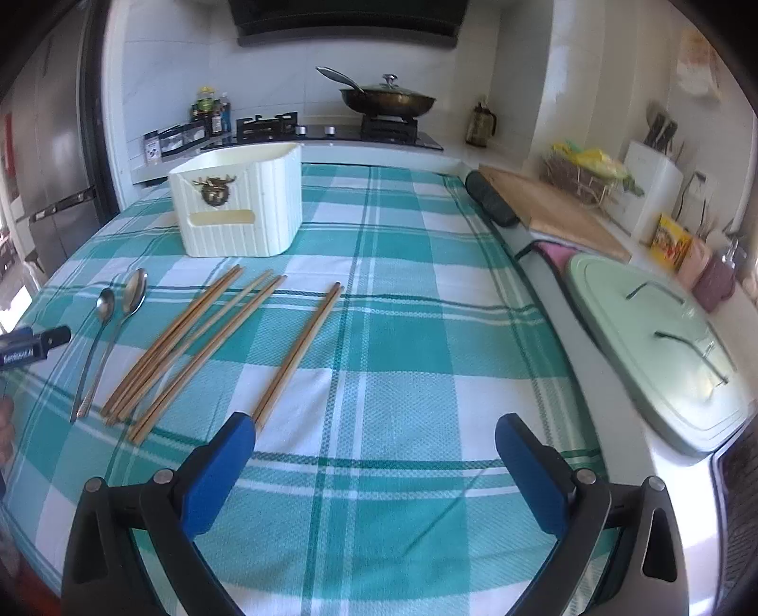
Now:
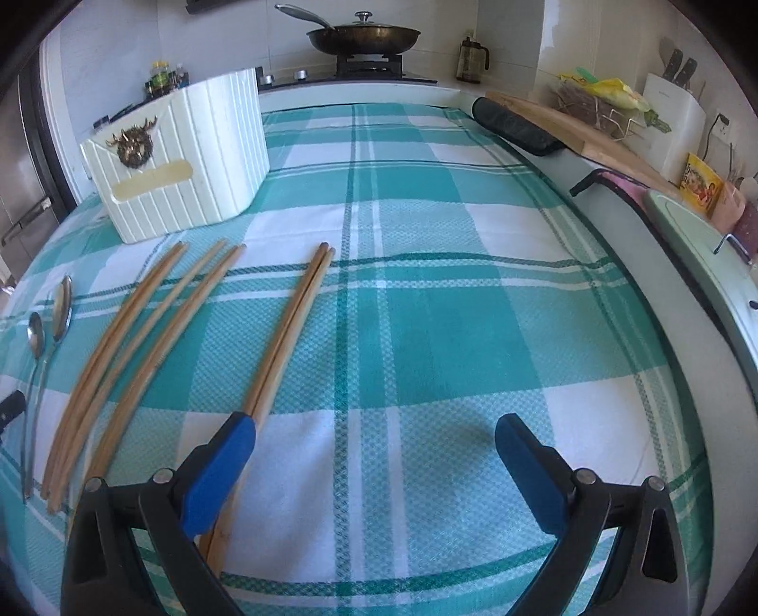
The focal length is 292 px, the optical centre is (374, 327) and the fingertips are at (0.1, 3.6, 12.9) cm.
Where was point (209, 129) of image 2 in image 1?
[270, 193]
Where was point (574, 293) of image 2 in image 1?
[496, 326]
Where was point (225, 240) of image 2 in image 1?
[272, 270]
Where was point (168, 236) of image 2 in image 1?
[227, 258]
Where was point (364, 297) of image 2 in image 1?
[357, 316]
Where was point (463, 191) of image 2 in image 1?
[436, 255]
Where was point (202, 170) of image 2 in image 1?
[261, 220]
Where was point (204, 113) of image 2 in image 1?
[269, 181]
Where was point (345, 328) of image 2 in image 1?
[344, 331]
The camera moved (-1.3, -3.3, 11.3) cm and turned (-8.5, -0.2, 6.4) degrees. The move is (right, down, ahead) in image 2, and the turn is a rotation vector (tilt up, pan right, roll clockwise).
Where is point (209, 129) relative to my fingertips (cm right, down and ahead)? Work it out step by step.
Same point in image 1: (270, 193)
Lens distortion: too large to triangulate
Depth by eye ≈ 14.7 cm
Right of the camera ≈ -11.8 cm
Down from the camera ≈ -14.1 cm
Offset = (right, down, depth) - fingertips = (-11.8, -14.1, 14.7) - (0.1, 3.6, 12.9) = (-11.9, -17.7, 1.8) cm
Between the fingers? no
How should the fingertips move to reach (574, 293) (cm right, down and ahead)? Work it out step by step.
Same point in image 1: (496, 326)
Lens distortion: too large to triangulate
Depth by eye ≈ 16.3 cm
Right of the camera ≈ 13.6 cm
Down from the camera ≈ -2.3 cm
Offset = (right, down, depth) - fingertips = (13.6, -2.3, 16.3) - (0.1, 3.6, 12.9) = (13.5, -5.9, 3.4) cm
Between the fingers? no
